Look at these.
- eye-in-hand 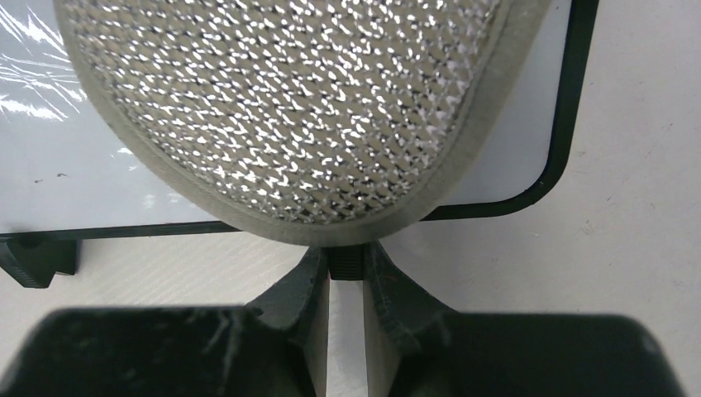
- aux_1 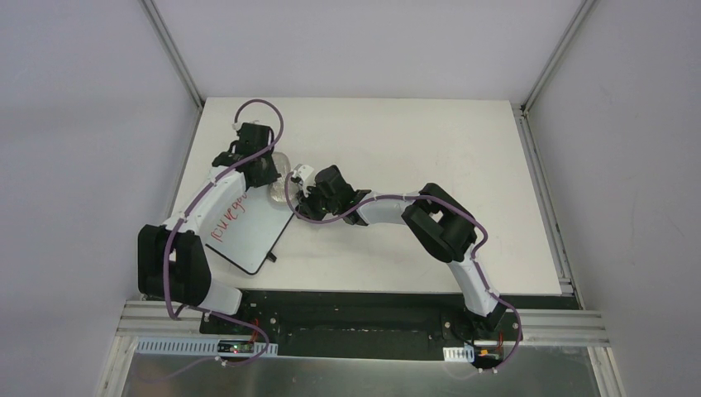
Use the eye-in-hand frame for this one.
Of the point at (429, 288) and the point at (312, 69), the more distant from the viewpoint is the point at (429, 288).
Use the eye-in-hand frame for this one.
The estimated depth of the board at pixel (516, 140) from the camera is 133 millimetres.
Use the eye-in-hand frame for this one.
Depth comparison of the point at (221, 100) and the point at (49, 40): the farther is the point at (49, 40).
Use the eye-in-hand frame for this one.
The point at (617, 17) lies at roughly 131 millimetres from the camera.
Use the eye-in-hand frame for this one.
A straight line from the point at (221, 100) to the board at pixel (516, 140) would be 107 millimetres long.
